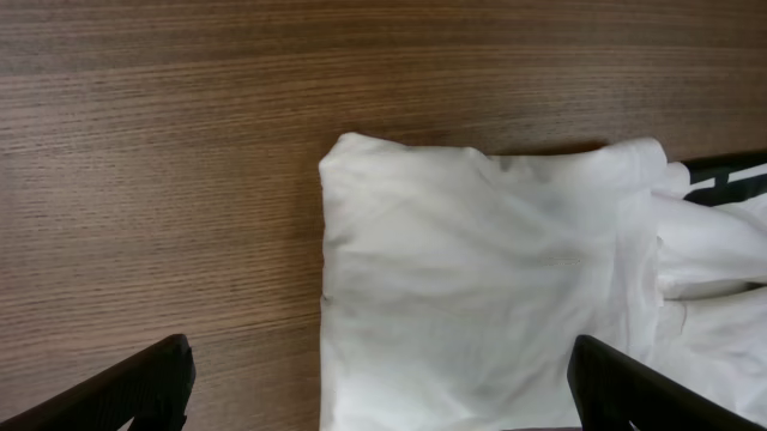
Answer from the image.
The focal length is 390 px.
How far should the hand move laterally to line up with the white fabric at 491,249?
1. left by 6.4 cm
2. right by 6.4 cm
Answer: 2
Suppose you drive the end effector forward by 8.8 cm. Would you still come up short of the white fabric at 491,249?
1. No
2. Yes
Answer: 2
